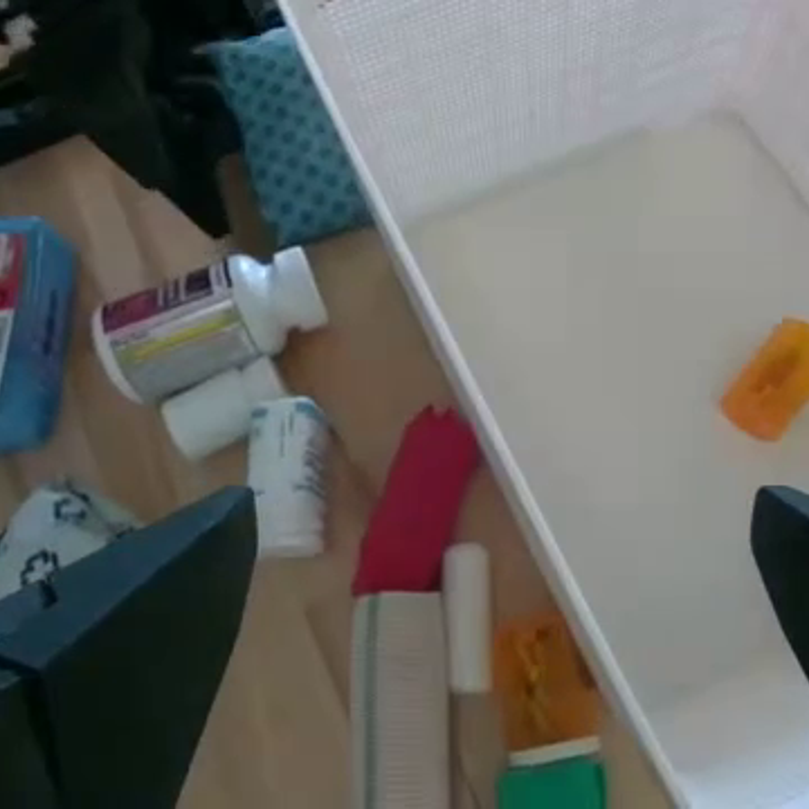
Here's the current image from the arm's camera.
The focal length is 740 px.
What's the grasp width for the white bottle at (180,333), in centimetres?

Best guess: 6.2cm.

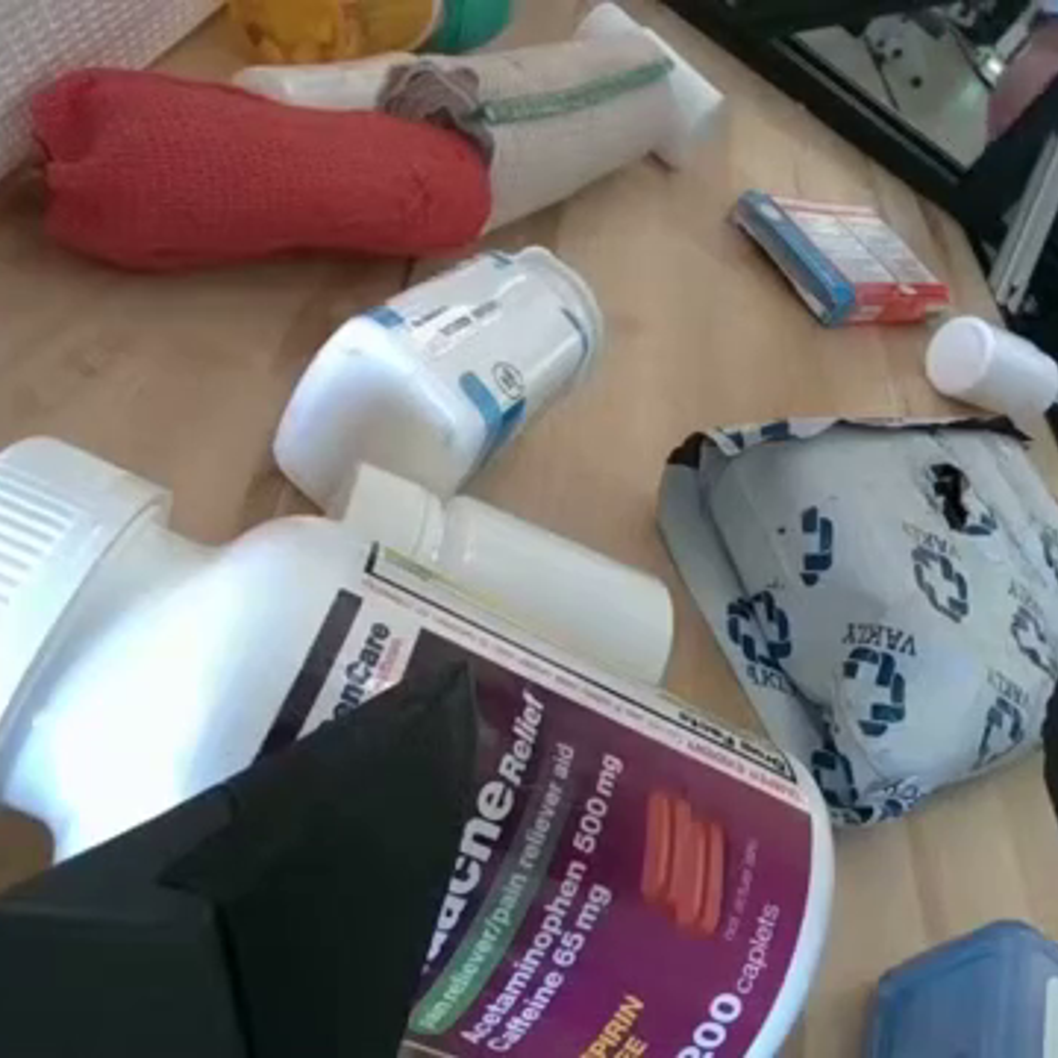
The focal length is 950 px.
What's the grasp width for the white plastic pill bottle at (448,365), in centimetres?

Best guess: 4.1cm.

